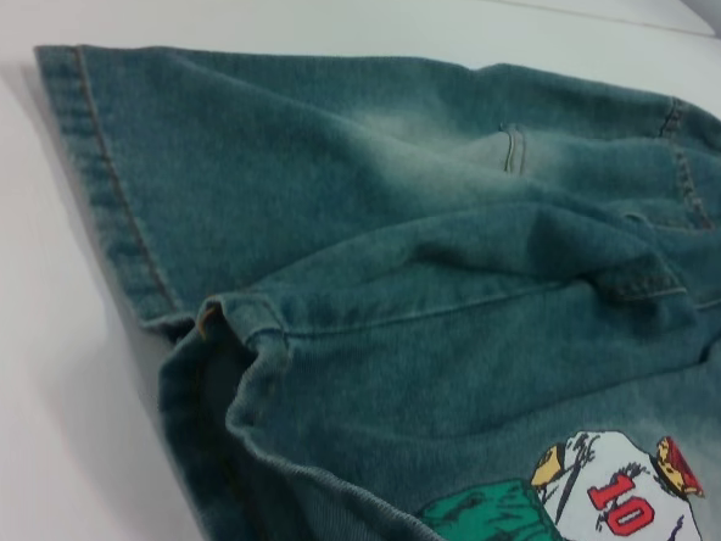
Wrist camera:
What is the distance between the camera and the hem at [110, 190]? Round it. around 11 in
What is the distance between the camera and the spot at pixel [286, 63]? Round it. around 15 in
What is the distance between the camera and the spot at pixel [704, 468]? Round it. around 12 in
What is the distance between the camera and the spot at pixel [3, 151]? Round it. around 11 in
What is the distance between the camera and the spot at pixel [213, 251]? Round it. around 11 in
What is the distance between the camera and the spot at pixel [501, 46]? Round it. around 22 in
